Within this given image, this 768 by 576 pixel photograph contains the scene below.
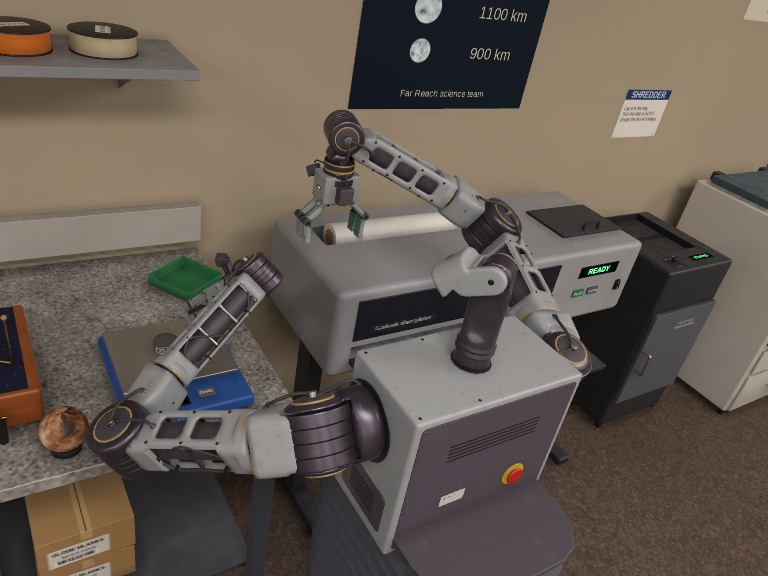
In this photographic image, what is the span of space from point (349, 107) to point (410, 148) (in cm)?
29.2

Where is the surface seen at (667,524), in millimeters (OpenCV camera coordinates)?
(1083, 903, 2443)

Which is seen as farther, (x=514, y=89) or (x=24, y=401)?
(x=514, y=89)

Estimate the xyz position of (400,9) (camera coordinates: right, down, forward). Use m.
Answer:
(0.047, -0.801, 1.840)

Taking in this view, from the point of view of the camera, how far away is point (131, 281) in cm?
170.3

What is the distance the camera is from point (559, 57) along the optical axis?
2256 millimetres

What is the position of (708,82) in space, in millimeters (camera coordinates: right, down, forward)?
(1410, -893, 2779)

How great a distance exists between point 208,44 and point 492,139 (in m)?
1.081

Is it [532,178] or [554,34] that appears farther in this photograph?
[532,178]

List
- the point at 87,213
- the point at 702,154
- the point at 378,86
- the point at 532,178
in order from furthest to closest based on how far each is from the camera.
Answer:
the point at 702,154
the point at 532,178
the point at 378,86
the point at 87,213

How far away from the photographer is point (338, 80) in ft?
6.109

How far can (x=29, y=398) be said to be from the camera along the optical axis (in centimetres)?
120.1

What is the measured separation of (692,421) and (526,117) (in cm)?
169.8

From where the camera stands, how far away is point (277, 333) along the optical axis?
7.449 feet

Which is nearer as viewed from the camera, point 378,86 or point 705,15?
point 378,86

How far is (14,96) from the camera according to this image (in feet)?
4.800

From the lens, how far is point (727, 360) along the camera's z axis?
3003mm

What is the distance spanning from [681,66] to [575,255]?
1167mm

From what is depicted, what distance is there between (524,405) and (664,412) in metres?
2.327

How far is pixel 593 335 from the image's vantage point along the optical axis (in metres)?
2.779

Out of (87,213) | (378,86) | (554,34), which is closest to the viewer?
(87,213)

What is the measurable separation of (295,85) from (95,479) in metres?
1.186

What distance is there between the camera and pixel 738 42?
2737 millimetres
